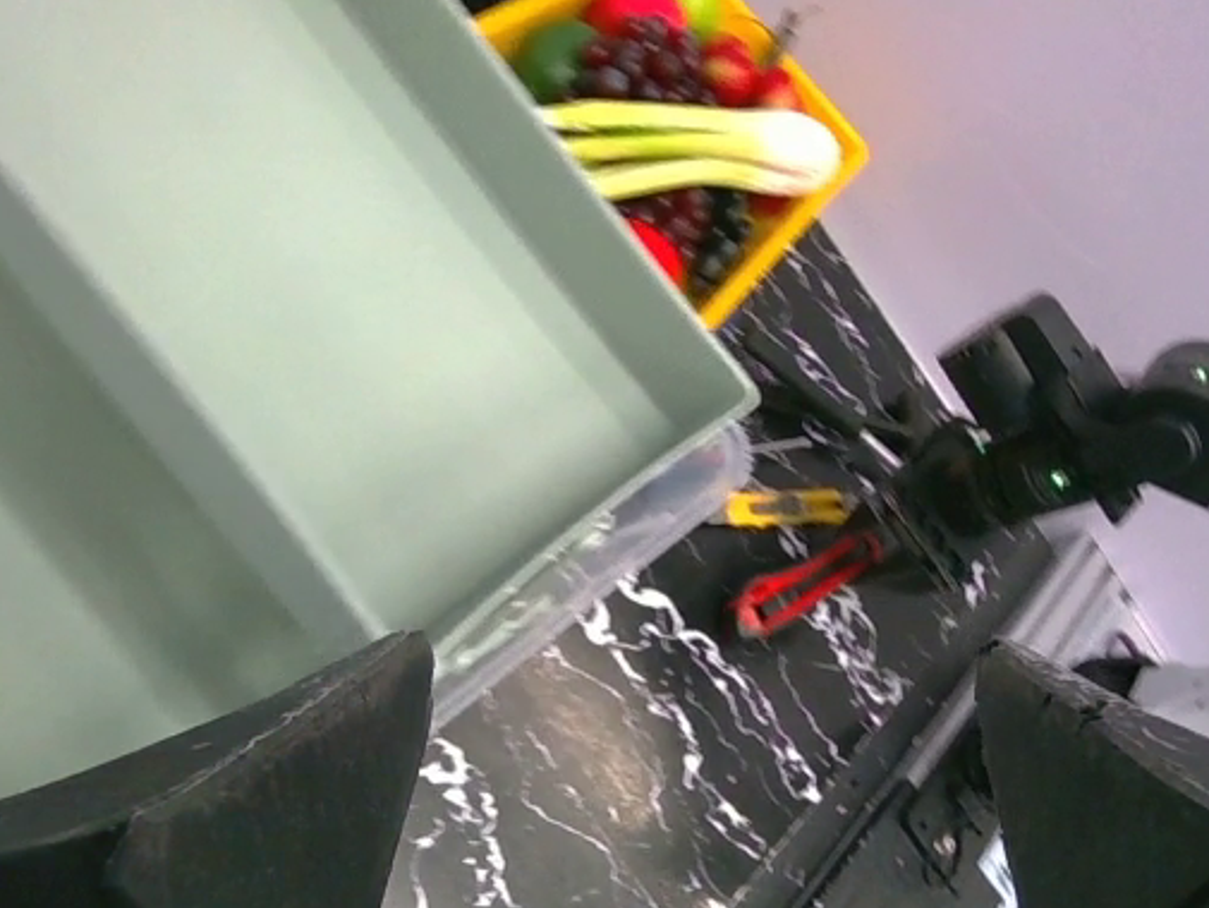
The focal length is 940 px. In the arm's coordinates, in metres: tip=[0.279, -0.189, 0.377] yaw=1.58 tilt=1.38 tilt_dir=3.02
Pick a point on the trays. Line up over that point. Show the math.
Trays: pixel (300, 360)
Going straight down, the gripper lands at: (259, 876)
Error right in the picture: about -0.055 m, ignoring height (the point only appears right of the landing spot because of the viewpoint)
Error up in the picture: about 0.126 m
Picture right, in the arm's axes = (cos(yaw), sin(yaw)) = (cos(1.58), sin(1.58)) = (-0.009, 1.000)
Picture up, in the arm's axes = (-sin(yaw), cos(yaw)) = (-1.000, -0.009)
Move = error right * picture right + error up * picture up = -0.055 * (-0.009, 1.000) + 0.126 * (-1.000, -0.009) = (-0.126, -0.056) m
Target = tip + move = (0.279, -0.189) + (-0.126, -0.056) = (0.153, -0.245) m
Distance to move = sqrt((-0.126)^2 + (-0.056)^2) = 0.138 m
Lined up to begin with (within 0.02 m)? 0.138 >= 0.02, so no
